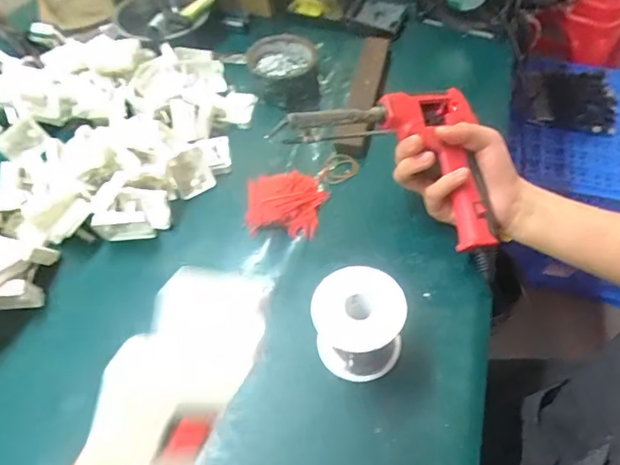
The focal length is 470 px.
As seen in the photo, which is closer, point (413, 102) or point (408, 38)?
point (413, 102)

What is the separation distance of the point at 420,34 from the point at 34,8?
52.3cm

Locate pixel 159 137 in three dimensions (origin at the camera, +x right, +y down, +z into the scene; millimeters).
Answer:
(-156, -99, 499)

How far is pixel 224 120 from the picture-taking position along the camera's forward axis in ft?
1.767

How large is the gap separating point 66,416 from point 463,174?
1.237 ft

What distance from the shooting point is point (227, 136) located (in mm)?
530

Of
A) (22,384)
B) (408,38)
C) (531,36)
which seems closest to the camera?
(22,384)

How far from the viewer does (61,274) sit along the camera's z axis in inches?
17.87

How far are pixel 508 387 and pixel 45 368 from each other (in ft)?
1.474

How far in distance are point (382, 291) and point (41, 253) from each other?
1.006ft

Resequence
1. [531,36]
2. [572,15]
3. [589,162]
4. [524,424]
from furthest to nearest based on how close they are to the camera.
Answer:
[572,15] → [589,162] → [531,36] → [524,424]

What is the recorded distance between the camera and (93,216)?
1.467 feet

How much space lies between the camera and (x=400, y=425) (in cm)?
35.2

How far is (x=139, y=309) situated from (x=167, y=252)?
6.0cm

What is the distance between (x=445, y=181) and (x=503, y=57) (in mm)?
298

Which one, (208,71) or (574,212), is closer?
(574,212)

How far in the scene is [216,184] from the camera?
0.502 meters

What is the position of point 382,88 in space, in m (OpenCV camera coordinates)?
(0.092, -0.181, 0.592)

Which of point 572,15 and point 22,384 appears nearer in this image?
point 22,384

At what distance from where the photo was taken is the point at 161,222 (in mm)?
470

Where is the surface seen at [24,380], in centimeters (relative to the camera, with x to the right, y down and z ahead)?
(-23.5, 12.2, 39.6)

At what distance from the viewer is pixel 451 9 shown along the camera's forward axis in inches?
24.75

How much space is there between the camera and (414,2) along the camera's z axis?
2.152 ft
